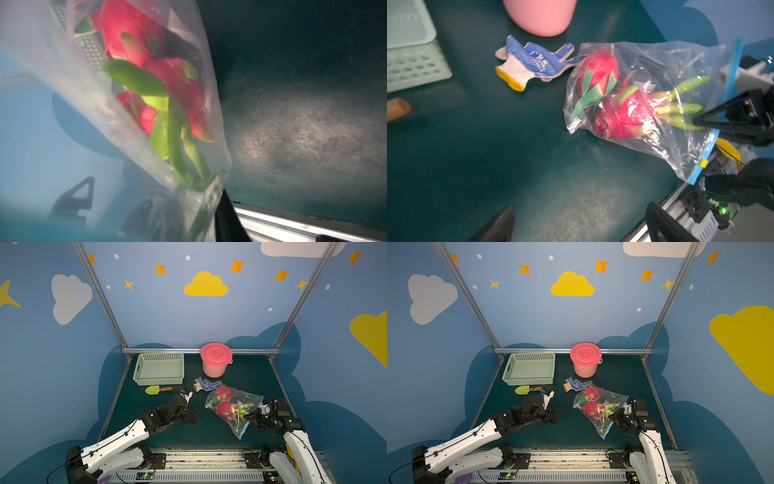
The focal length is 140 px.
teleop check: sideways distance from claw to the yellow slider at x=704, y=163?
Right: 21.1 cm.
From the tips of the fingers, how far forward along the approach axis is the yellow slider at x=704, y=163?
11.5 cm.
